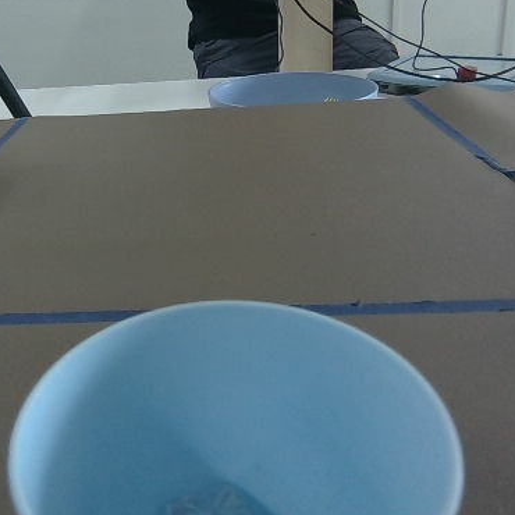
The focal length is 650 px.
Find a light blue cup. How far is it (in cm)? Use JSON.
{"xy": [263, 409], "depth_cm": 14.8}
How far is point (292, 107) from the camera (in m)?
0.65
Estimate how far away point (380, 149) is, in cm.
51.3
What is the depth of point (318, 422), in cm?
14.4
